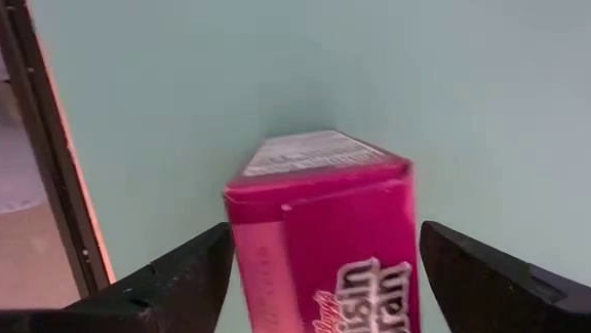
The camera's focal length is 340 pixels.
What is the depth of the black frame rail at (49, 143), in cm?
19.8
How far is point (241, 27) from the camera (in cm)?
17.9
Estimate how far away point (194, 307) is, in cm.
7.7
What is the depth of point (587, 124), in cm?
18.8
